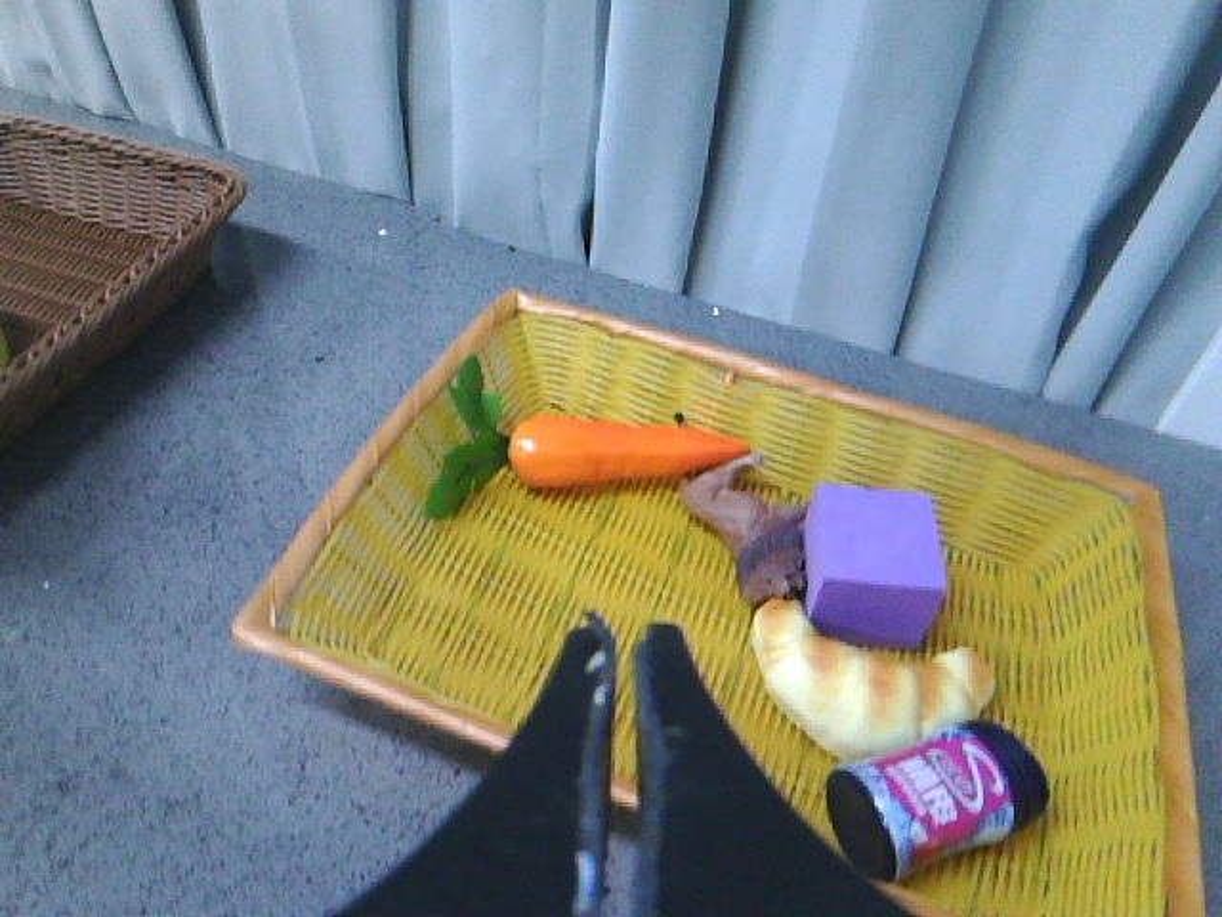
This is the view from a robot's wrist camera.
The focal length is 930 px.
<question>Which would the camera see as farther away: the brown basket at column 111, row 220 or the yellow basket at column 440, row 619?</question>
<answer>the brown basket</answer>
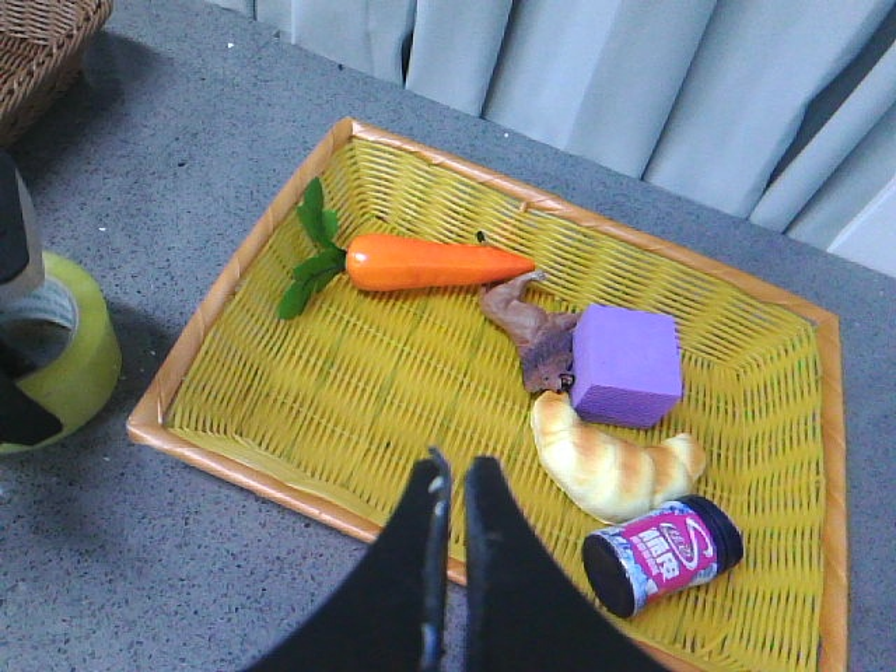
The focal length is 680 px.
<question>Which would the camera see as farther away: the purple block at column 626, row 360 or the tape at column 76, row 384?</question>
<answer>the purple block</answer>
